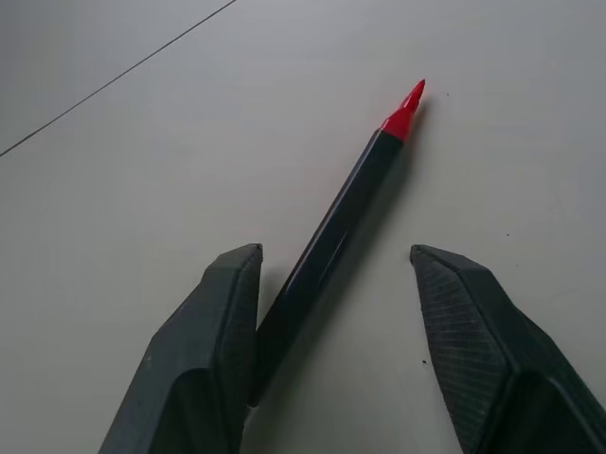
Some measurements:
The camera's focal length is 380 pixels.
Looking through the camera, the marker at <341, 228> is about 4.0 in away.
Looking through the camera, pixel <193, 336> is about 2.5 in away.
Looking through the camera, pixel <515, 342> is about 2.4 in away.
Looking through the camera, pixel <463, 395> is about 2.8 in away.
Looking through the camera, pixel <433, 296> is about 3.5 in away.
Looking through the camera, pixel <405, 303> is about 3.9 in away.
